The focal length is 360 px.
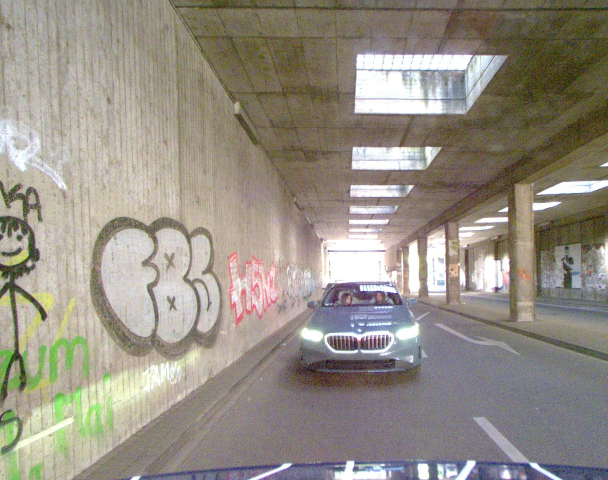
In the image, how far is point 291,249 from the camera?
1404 cm

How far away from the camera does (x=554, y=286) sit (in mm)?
20957

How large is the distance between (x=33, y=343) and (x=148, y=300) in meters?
1.42

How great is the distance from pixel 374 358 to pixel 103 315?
320 centimetres

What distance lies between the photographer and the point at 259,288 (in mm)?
8784

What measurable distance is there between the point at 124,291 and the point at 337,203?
41.6ft

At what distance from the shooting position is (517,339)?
8197mm

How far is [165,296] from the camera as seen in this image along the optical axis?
14.5 feet

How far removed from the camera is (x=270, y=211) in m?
10.5

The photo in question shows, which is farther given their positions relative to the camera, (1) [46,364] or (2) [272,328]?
(2) [272,328]

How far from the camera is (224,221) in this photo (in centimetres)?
653

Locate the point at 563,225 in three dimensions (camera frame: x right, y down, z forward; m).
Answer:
(15.79, -0.96, 20.05)

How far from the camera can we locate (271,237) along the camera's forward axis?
10.4 meters

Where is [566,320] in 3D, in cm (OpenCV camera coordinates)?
(904, 273, 1095)

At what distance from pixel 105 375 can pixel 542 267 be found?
26494 mm

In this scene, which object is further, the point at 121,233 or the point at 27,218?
the point at 121,233

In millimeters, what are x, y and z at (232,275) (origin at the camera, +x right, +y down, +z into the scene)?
(-1292, 694, 6872)

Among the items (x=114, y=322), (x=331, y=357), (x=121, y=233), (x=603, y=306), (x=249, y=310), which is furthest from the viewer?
(x=603, y=306)

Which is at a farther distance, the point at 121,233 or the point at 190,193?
the point at 190,193

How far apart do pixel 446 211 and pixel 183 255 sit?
49.0ft

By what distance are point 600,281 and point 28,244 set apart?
22.6m

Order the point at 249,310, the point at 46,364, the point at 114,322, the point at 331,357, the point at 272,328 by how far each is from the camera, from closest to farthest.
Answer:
the point at 46,364 < the point at 114,322 < the point at 331,357 < the point at 249,310 < the point at 272,328

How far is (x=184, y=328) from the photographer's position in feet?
15.6
